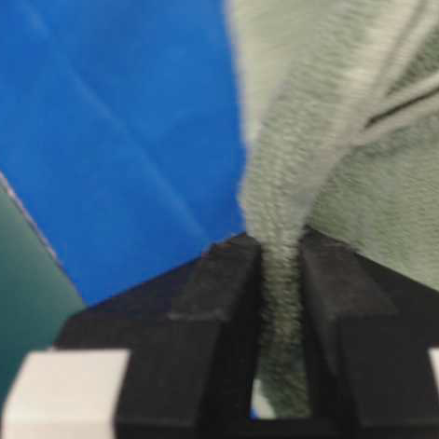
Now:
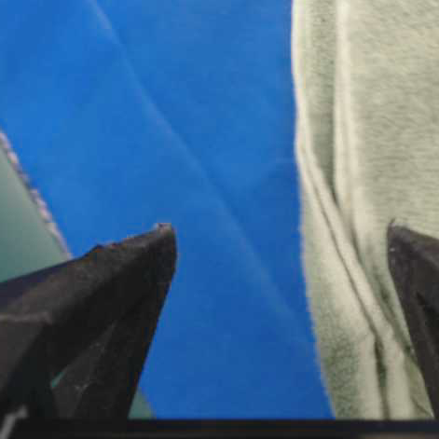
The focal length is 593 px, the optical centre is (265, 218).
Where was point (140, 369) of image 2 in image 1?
on the gripper
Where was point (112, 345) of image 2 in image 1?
on the gripper
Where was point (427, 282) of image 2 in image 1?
on the gripper
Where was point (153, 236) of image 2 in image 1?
on the gripper
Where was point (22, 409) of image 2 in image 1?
on the gripper
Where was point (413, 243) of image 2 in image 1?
on the gripper
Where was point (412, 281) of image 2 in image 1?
on the gripper
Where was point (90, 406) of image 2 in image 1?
on the gripper
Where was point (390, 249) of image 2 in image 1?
on the gripper
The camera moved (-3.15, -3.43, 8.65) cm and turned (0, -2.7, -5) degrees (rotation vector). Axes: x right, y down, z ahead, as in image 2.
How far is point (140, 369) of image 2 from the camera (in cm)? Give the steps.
Match in image 1: it moves with the camera, so can't triangulate
Estimated depth ≈ 13.8 cm
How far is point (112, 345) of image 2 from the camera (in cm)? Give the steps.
Match in image 1: it moves with the camera, so can't triangulate
Estimated depth ≈ 13.4 cm
